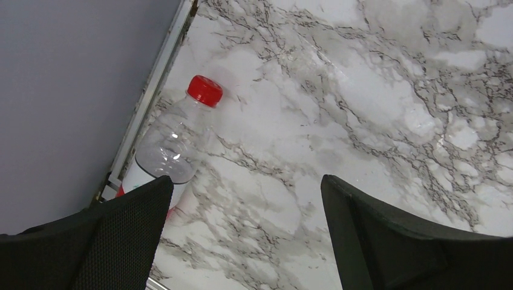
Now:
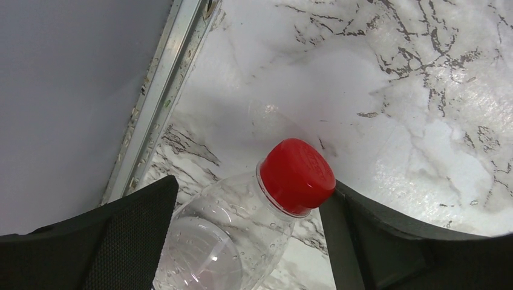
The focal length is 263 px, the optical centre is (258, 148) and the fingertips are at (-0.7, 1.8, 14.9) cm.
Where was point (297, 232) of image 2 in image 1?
[232, 157]
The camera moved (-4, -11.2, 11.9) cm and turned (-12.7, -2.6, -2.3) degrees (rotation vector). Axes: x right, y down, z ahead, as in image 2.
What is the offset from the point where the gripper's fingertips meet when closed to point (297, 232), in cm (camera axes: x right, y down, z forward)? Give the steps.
Match in image 1: (232, 157)
Lens distortion: small
Without the rotation = (232, 157) rotated by (12.7, 2.6, 2.3) degrees = (245, 97)
Parallax in y = 97 - 232 = -135 px
Pixels from centre = 97 - 148 = -51 px
Depth = (focal length × move down - pixels from centre × move ahead) / parallax = (263 × (-11.2) - (-51) × 11.9) / (-135) = (-2945.6 - (-606.9)) / (-135) = -2338.7 / (-135) = 17.3 cm
Right of the camera = (x - centre x) × depth / focal length = (297 - 258) × 17.3 / 263 = 2.6 cm
Down from the camera = (y - centre y) × depth / focal length = (232 - 148) × 17.3 / 263 = 5.5 cm
From the fingertips = (right, down, depth) - fingertips = (2.6, 5.5, 17.3) - (-0.7, 1.8, 14.9) = (3.3, 3.7, 2.4) cm
Between the fingers? no
